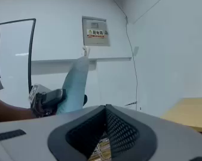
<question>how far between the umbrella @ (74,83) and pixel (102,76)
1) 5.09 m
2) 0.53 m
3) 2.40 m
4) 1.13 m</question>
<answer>4) 1.13 m</answer>
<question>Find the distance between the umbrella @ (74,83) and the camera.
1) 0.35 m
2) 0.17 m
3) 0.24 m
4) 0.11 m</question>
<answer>3) 0.24 m</answer>
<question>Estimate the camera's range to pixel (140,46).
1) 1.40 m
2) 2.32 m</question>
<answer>1) 1.40 m</answer>
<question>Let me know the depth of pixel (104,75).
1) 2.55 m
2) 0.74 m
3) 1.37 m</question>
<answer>3) 1.37 m</answer>
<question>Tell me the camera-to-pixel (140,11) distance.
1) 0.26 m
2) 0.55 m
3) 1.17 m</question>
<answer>3) 1.17 m</answer>
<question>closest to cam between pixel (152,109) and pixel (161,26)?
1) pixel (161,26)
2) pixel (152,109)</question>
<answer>1) pixel (161,26)</answer>
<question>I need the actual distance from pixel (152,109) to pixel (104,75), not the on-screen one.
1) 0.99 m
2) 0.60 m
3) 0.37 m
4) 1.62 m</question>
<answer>1) 0.99 m</answer>
